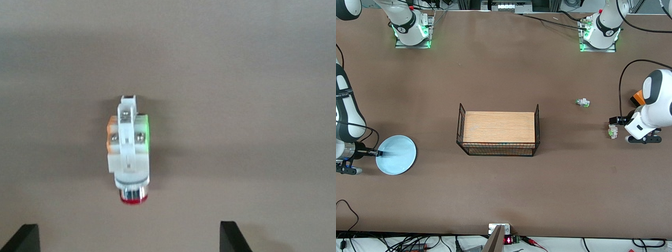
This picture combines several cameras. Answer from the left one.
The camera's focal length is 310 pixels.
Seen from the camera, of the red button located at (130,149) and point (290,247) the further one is point (290,247).
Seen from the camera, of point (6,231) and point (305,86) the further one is point (6,231).
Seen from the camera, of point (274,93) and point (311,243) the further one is point (311,243).
